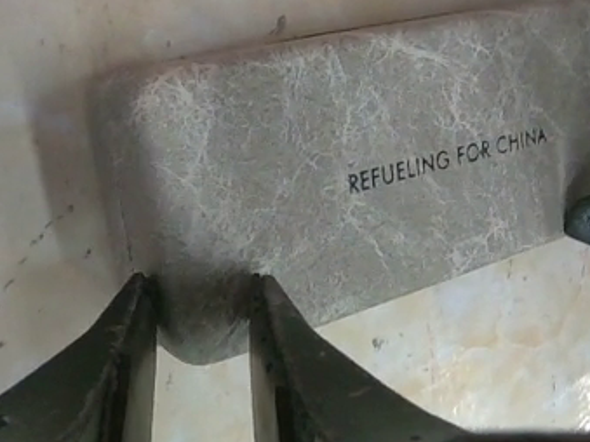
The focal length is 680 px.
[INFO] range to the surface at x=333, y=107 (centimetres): 15.5
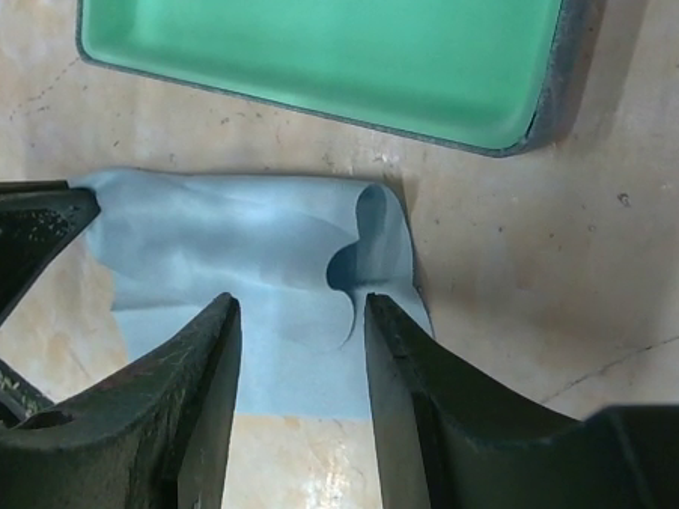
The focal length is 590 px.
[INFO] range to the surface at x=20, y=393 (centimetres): 32.5
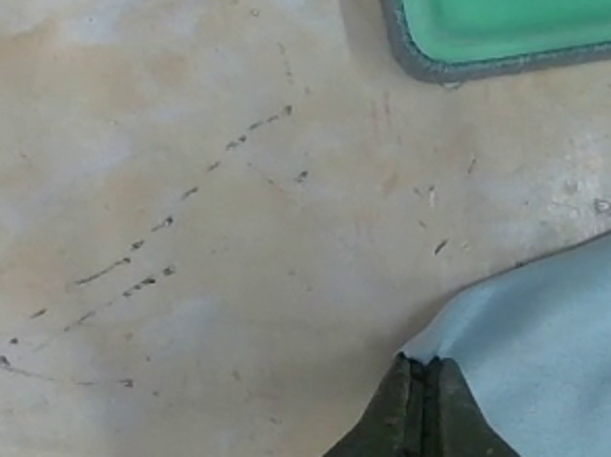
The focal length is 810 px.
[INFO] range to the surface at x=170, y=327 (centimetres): 14.9
